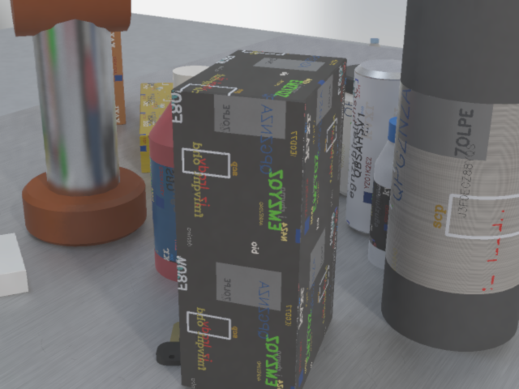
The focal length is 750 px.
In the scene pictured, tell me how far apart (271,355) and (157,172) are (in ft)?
0.554

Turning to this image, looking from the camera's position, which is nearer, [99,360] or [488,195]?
[488,195]

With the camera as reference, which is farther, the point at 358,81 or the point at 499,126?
the point at 358,81

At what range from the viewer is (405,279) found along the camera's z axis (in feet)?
1.505

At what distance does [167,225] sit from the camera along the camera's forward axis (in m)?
0.518

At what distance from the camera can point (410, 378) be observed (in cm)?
43.1

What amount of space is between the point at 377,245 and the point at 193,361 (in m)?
0.192

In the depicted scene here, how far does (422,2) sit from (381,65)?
17.2cm

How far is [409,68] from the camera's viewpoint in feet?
1.382

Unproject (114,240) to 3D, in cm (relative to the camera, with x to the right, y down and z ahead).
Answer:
(-11.3, 3.6, 58.9)

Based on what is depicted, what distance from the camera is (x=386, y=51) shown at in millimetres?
1272

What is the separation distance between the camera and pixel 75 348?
455 mm

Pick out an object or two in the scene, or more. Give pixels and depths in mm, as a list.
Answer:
- key (170, 349): 448 mm

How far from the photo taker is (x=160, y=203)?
0.517 metres

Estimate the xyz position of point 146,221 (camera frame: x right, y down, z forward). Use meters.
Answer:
(-0.094, 0.023, 0.625)

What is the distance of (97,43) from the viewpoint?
0.549m

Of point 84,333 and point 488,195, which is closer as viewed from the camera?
point 488,195

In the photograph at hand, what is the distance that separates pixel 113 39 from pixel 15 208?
0.875ft
